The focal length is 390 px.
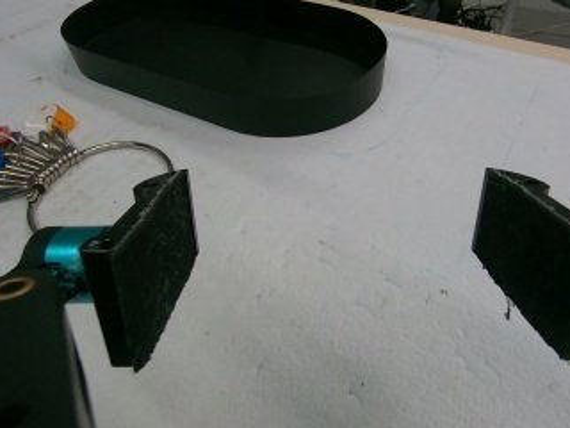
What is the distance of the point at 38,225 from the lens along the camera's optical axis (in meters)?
0.23

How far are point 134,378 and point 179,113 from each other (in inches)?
7.65

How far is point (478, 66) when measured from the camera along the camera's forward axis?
1.015 feet

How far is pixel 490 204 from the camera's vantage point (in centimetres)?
10.0

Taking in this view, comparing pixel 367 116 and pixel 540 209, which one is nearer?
pixel 540 209

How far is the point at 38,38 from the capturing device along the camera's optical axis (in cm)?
40.6

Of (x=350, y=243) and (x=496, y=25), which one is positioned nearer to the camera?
(x=350, y=243)

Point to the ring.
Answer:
[95, 161]

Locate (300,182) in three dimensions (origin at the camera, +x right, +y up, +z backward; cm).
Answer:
(0.9, 1.9, -23.2)

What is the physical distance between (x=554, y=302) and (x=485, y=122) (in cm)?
21.5

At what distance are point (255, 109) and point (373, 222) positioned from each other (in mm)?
106

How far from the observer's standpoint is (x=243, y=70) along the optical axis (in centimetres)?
32.8

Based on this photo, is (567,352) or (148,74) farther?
(148,74)

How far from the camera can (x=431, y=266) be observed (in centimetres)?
18.6

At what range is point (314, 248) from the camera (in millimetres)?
199

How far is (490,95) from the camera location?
0.921 ft

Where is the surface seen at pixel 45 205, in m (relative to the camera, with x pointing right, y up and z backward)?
(-0.142, 0.005, -0.236)
